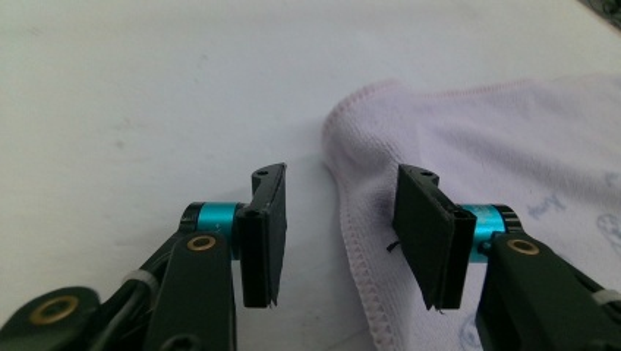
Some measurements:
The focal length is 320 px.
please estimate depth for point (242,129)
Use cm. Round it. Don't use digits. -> fourteen centimetres
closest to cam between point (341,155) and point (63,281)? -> point (63,281)
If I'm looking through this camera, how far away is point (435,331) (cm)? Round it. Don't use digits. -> nine centimetres
